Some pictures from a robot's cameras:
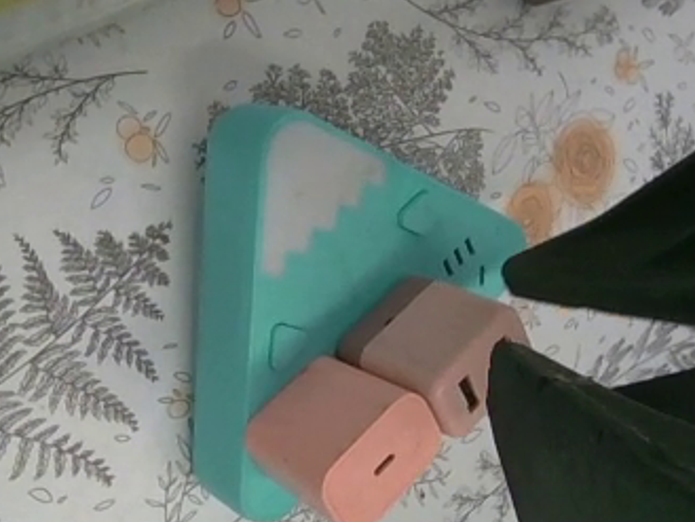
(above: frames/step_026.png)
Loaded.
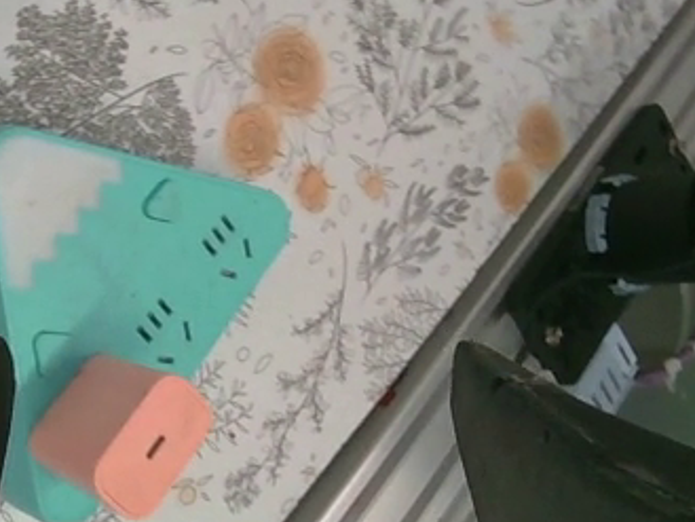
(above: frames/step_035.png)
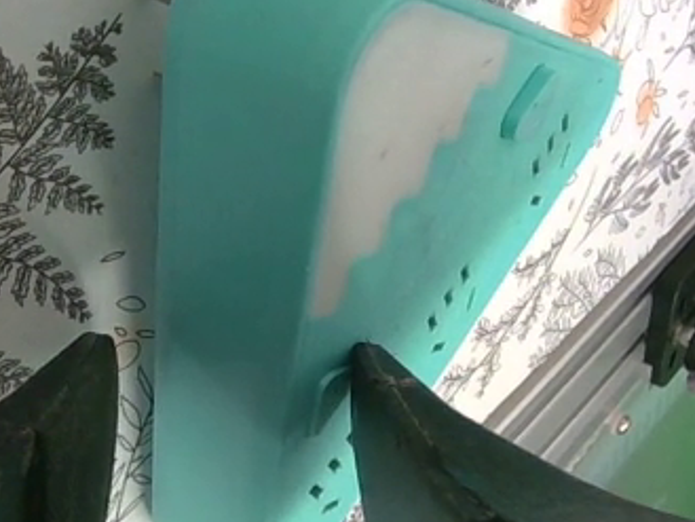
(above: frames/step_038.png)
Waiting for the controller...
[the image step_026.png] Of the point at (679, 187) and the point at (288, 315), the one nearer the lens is the point at (679, 187).
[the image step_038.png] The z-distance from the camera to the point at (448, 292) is 0.18 meters.
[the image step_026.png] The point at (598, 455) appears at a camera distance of 0.11 meters.
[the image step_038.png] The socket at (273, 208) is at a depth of 0.12 meters.
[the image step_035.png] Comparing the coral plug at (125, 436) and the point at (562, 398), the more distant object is the coral plug at (125, 436).
